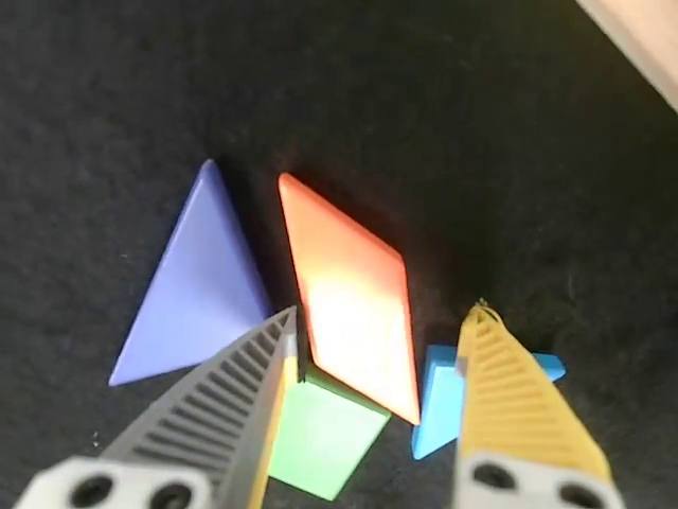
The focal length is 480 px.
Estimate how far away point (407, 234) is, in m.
0.115
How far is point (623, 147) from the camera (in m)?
0.106
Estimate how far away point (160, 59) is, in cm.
10.2
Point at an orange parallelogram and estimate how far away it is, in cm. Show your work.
Position in the image: (352, 278)
Opposite edges: (305, 307), (406, 288)
Apparent span = sqrt((406 - 305)^2 + (307 - 288)^2) = 103 px
Actual span ≈ 2.4 cm
Depth = focal length * actual span / apparent span = 480 * 2.4 / 103 = 11.2 cm
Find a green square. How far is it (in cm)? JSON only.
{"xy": [331, 424], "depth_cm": 13.0}
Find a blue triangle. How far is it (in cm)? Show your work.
Position in the image: (206, 297)
Opposite edges: (157, 271), (264, 318)
Apparent span = sqrt((264 - 157)^2 + (318 - 271)^2) = 117 px
Actual span ≈ 2.8 cm
Depth = focal length * actual span / apparent span = 480 * 2.8 / 117 = 11.5 cm
